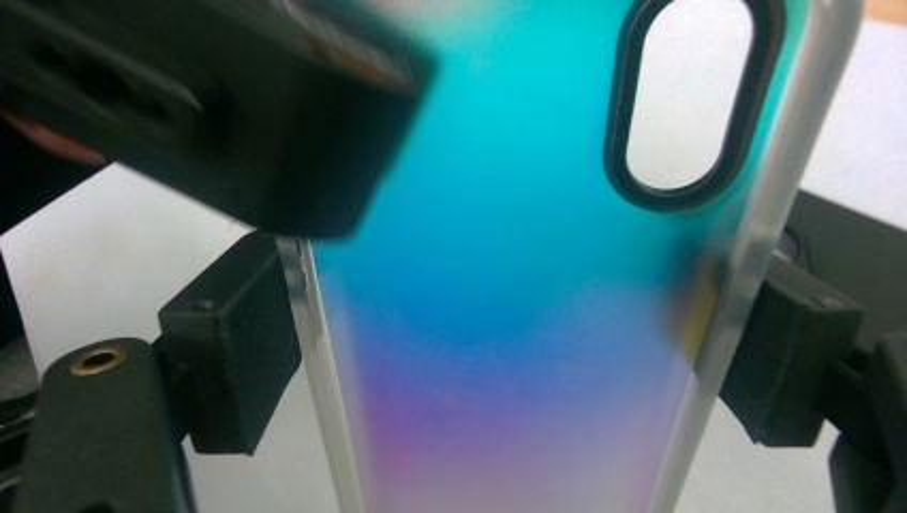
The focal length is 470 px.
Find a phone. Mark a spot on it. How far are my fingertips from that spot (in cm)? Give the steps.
Where the fingertips would meet: pixel (489, 283), depth: about 11.2 cm
Phone: pixel (540, 281), depth: about 7.4 cm
Forward = object depth - fingertip depth = 7.4 - 11.2 = -3.8 cm
Right of the fingertips: about 0.5 cm
Down from the fingertips: about -0.3 cm
Distance = sqrt(forward^2 + right^2 + down^2) = sqrt((-3.8)^2 + 0.5^2 + (-0.3)^2) = 3.8 cm
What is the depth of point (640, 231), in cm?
6.8
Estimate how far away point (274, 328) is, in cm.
8.0
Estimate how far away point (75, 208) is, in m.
0.344
